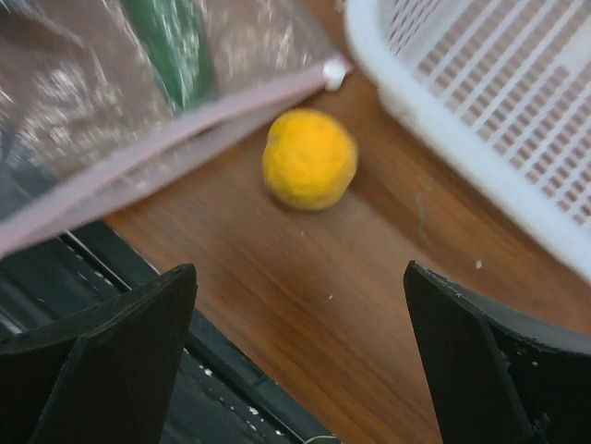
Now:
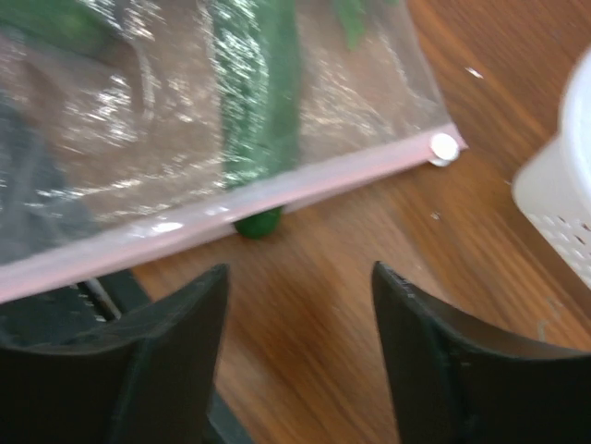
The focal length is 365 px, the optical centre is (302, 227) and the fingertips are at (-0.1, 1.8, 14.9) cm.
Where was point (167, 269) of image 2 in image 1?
[135, 216]
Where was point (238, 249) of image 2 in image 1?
[186, 188]
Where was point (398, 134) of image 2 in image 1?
[297, 67]
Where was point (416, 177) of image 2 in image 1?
[317, 103]
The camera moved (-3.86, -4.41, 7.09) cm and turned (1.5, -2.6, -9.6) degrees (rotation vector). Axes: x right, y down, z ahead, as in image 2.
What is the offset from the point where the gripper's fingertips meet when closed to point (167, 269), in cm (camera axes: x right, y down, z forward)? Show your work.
In image 1: (135, 216)
Lens distortion: small
With the camera's turn undone = (135, 216) rotated by (-1.5, 2.6, 9.6) degrees = (158, 200)
Parallax in y = 200 - 269 = -69 px
Pixels from centre = 200 - 227 = -27 px
Depth = (focal length * move down - pixels from centre * move ahead) / parallax = (365 * (-4.41) - (-27) * 7.09) / (-69) = (-1609.65 - (-191.43)) / (-69) = -1418.22 / (-69) = 20.6 cm
Right of the camera = (x - centre x) * depth / focal length = (167 - 302) * 20.6 / 365 = -7.6 cm
Down from the camera = (y - centre y) * depth / focal length = (269 - 227) * 20.6 / 365 = 2.4 cm
From the fingertips = (right, down, depth) - fingertips = (-7.6, 2.4, 20.6) - (-0.1, 1.8, 14.9) = (-7.5, 0.6, 5.7) cm
Between the fingers? no
